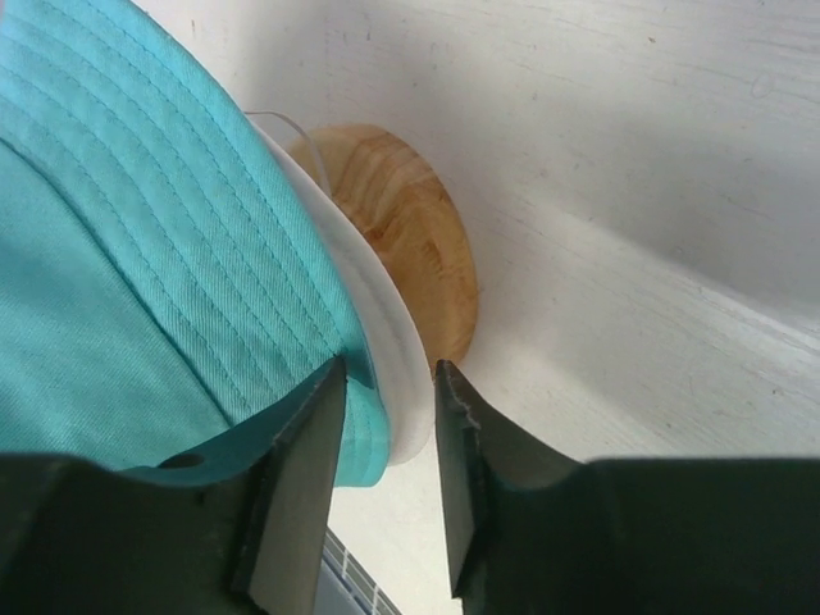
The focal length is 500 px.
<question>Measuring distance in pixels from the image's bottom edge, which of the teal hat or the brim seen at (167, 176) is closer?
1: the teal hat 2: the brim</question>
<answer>1: the teal hat</answer>
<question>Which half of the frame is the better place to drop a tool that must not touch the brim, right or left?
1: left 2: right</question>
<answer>2: right</answer>
